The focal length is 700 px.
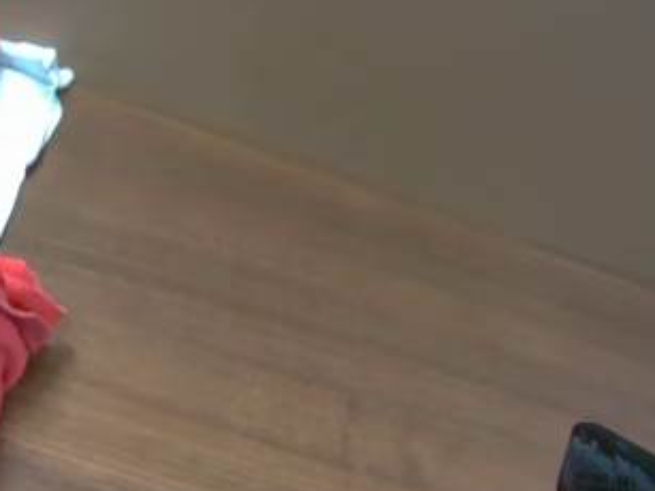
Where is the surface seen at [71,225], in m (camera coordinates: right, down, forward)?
(-0.158, -0.012, 0.410)

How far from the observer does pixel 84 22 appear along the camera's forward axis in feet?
1.781

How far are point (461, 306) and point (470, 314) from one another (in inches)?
0.40

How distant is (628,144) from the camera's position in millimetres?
613

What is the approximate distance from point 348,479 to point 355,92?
0.341 metres

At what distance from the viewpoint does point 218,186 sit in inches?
20.51

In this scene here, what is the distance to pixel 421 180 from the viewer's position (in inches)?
24.90

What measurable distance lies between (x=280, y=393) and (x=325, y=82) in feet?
0.982

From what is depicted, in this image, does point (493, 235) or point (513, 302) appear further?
point (493, 235)

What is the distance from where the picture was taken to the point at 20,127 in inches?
17.90

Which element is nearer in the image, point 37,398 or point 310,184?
point 37,398

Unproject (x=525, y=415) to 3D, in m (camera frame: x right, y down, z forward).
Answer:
(0.118, 0.102, 0.444)

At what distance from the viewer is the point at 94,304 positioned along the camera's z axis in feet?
1.189

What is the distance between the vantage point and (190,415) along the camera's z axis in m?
0.329

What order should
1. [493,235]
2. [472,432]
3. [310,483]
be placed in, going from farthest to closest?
[493,235]
[472,432]
[310,483]

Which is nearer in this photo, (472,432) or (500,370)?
(472,432)

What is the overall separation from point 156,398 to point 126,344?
0.036m

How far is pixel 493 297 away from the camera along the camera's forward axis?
551 millimetres

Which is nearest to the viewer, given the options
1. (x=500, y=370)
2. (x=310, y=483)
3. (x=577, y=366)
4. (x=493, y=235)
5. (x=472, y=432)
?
(x=310, y=483)

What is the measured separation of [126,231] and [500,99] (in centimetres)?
33.1

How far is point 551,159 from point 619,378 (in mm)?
193

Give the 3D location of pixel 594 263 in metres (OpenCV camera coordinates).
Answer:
(0.245, 0.016, 0.687)

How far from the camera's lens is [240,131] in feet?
1.974
